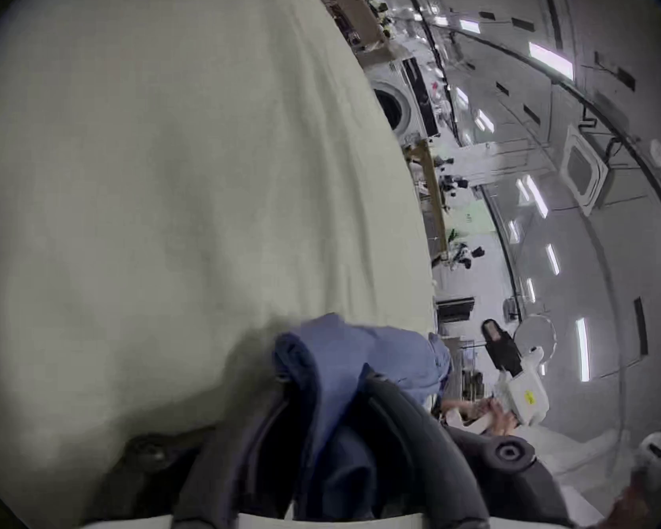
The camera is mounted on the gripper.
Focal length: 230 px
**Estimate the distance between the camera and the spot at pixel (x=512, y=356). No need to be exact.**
0.3 m

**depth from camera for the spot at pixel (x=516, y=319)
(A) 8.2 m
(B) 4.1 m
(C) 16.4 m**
(B) 4.1 m

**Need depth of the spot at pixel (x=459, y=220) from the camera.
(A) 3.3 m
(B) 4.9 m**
(B) 4.9 m

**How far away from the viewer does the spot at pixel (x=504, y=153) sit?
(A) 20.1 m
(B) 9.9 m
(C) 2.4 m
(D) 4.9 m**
(D) 4.9 m

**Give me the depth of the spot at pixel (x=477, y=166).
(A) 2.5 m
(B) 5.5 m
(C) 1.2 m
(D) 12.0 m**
(B) 5.5 m

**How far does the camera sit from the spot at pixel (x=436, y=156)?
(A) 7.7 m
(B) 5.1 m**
(B) 5.1 m

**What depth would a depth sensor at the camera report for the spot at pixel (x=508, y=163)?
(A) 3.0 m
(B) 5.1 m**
(B) 5.1 m

